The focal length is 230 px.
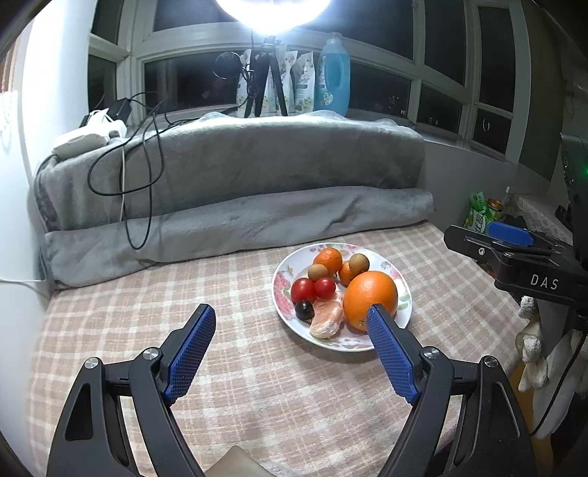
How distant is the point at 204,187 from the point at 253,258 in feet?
0.472

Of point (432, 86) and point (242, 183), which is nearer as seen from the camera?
point (242, 183)

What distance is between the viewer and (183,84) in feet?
2.671

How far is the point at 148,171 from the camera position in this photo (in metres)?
0.301

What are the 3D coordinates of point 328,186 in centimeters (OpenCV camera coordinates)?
(6.6, -10.1, 43.2)

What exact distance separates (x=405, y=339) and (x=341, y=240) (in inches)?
13.49

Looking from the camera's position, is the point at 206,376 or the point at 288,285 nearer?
the point at 206,376

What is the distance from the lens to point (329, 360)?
22.6cm

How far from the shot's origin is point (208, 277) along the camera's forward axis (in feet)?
1.071

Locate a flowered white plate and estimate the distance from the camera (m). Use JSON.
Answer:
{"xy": [284, 286], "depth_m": 0.285}

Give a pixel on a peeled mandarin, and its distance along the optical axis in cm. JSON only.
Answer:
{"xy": [327, 320], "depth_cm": 22.6}

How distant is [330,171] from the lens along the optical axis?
0.414 m

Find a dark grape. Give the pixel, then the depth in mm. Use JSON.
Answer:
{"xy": [304, 309], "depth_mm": 242}

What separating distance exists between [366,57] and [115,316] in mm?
1483

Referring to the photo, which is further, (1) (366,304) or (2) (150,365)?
(1) (366,304)

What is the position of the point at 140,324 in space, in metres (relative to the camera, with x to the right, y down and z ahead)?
(-0.205, 0.114, 0.240)

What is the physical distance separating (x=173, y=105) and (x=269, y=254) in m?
0.982

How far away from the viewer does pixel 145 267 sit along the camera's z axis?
1.065 ft

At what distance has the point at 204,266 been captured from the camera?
34.4 centimetres

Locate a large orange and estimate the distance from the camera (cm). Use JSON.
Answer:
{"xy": [370, 292], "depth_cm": 22.9}

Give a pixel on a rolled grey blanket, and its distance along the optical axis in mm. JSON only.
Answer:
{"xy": [236, 225], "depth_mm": 354}

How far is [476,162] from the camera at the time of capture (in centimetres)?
54.4
